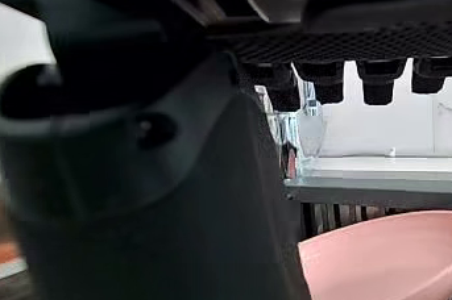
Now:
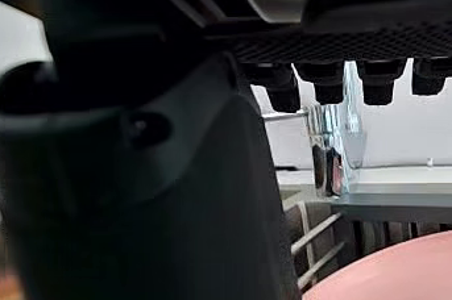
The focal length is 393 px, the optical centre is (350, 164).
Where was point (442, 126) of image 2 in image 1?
[404, 117]
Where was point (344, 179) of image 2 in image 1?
[298, 163]
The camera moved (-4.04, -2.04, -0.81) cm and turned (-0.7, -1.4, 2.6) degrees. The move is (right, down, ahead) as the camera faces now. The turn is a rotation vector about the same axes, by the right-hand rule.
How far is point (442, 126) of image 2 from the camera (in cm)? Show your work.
Same point in image 1: (404, 117)
Lens distortion: small
Without the rotation = (404, 117) rotated by (0.7, 1.4, -2.6) degrees = (412, 109)
Parallax in x = 412 - 442 = -30 px
Pixels from centre = 412 - 350 = 62 px
Depth = (focal length * move right - pixels from centre * move ahead) / parallax = (393 * (-4.04) - 62 * (-0.81)) / (-30) = (-1587.72 - (-50.22)) / (-30) = -1537.5 / (-30) = 51.2 cm
